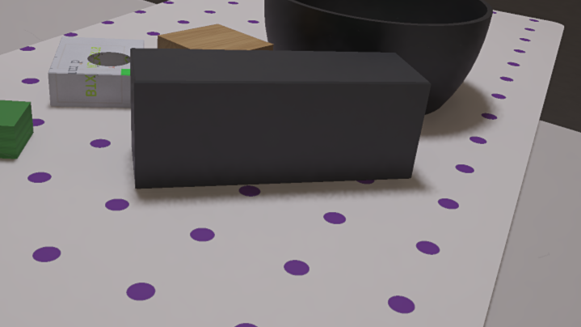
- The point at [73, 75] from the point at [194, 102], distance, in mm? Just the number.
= 112
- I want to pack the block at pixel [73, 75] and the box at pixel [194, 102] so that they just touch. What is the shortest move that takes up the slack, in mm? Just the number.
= 49
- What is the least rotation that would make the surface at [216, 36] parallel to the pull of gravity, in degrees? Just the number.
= 90
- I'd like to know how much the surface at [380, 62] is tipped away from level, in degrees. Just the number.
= 0
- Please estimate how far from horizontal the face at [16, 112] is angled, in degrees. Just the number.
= 1
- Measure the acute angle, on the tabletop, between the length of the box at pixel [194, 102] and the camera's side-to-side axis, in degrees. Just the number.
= 14
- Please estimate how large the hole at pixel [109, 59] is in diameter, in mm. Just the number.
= 25
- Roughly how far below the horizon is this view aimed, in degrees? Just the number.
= 27
